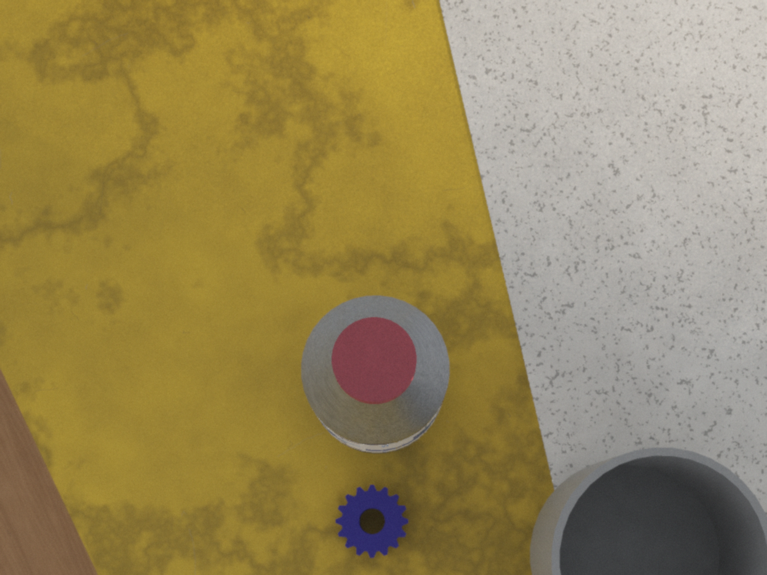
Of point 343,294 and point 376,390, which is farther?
point 343,294

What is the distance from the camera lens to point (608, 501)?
80.4cm

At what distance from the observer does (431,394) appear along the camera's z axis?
2.334 ft

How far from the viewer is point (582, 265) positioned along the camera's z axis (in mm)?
821

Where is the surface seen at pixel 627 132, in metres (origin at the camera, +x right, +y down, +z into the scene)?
(0.105, -0.066, 0.828)

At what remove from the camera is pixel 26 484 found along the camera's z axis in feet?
5.295

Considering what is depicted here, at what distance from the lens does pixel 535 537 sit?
0.785 m

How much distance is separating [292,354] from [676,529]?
0.580 feet

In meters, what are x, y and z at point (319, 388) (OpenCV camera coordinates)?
(-0.024, 0.037, 0.710)

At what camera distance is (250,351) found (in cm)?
81.8

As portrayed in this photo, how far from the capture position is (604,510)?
2.638 feet

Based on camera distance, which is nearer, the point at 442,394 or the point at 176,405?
the point at 442,394

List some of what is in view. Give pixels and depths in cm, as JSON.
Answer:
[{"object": "bottle", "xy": [375, 373], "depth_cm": 67.8}]

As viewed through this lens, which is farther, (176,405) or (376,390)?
(176,405)

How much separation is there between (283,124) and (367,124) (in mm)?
36

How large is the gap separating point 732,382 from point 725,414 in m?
0.014

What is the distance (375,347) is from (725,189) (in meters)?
0.217

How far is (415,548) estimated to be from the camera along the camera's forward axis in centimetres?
80.8
